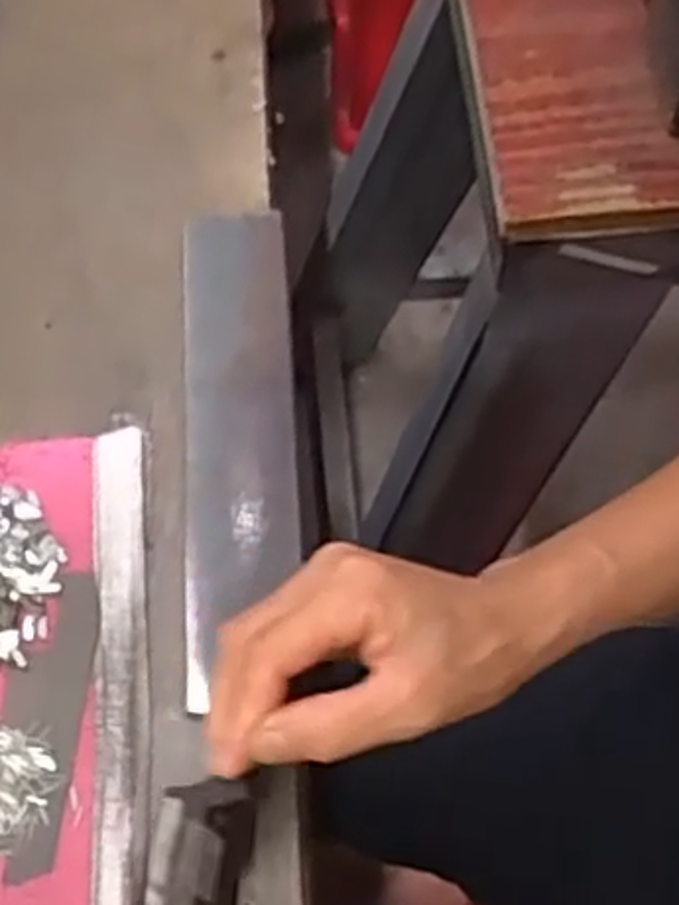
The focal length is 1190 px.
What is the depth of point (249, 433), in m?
0.527
